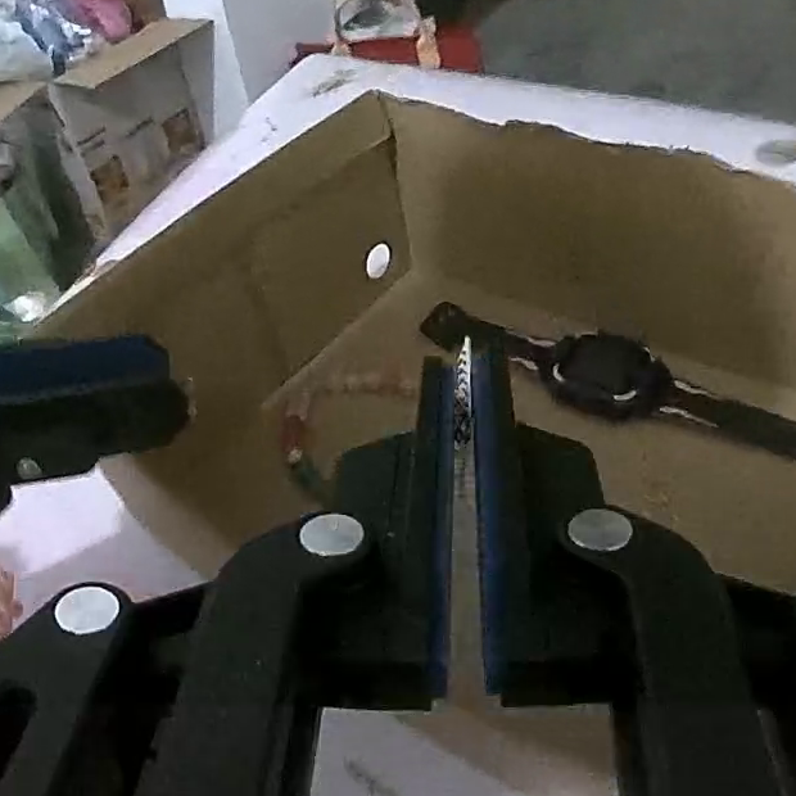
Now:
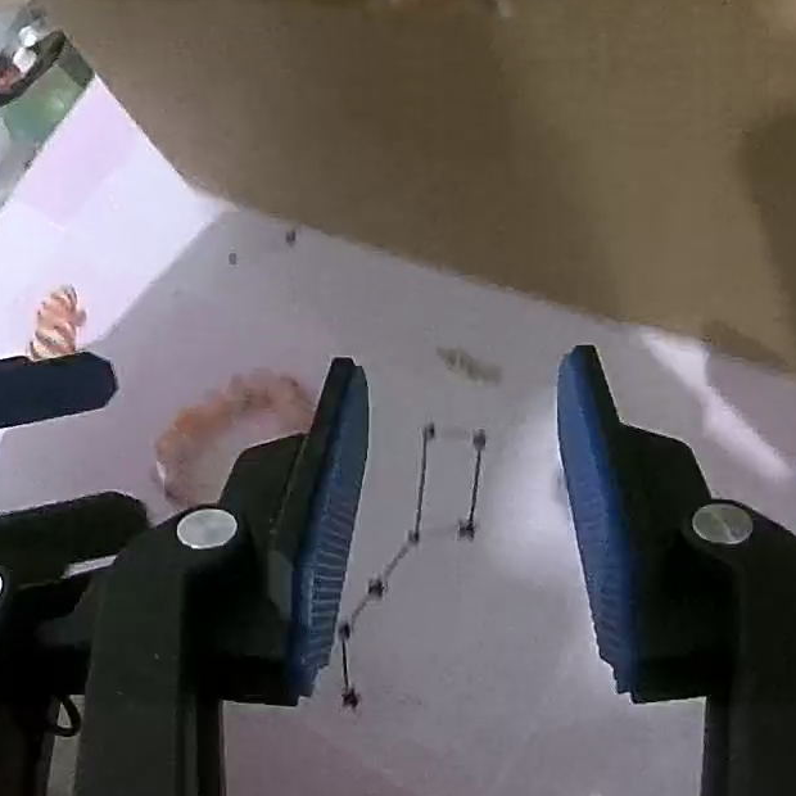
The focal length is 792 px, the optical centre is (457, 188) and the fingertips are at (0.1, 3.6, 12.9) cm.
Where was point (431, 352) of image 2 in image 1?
[341, 764]
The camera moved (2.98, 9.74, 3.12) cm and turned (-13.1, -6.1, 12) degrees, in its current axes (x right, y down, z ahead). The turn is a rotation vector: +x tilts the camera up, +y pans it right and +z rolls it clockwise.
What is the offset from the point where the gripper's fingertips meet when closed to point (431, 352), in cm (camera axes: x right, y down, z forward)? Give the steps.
Match in image 1: (341, 764)
Lens distortion: too large to triangulate
Estimated depth: about 22.6 cm
Right of the camera = (x - centre x) * depth / focal length = (431 - 457) * 22.6 / 792 = -0.7 cm
Down from the camera = (y - centre y) * depth / focal length = (352 - 188) * 22.6 / 792 = 4.7 cm
From the fingertips = (right, down, depth) - fingertips = (-0.7, 4.7, 22.6) - (0.1, 3.6, 12.9) = (-0.8, 1.1, 9.7) cm
Between the fingers? no
